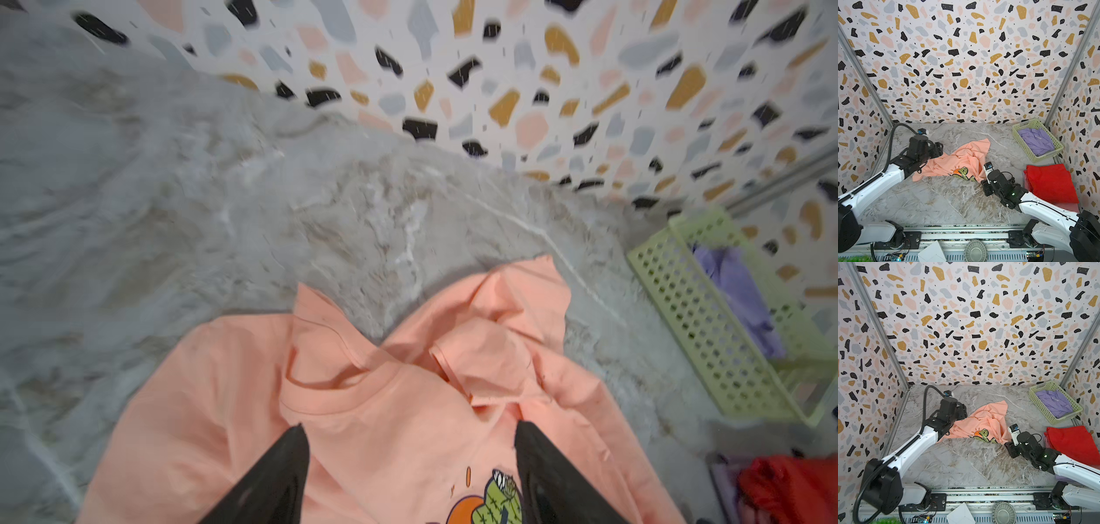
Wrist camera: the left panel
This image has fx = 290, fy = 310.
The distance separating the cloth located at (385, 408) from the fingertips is 16.2 centimetres.
